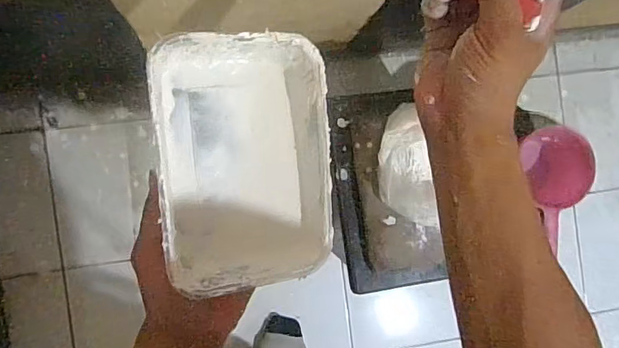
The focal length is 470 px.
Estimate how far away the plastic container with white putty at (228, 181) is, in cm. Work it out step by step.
Endpoints: (236, 33), (236, 291)
Actual size ≈ 17.6 cm
Size in pixels = 291 − 33 = 258 px
Distance from the camera = focal length × actual size ÷ size in pixels = 470 × 17.6 ÷ 258 = 32.1 cm
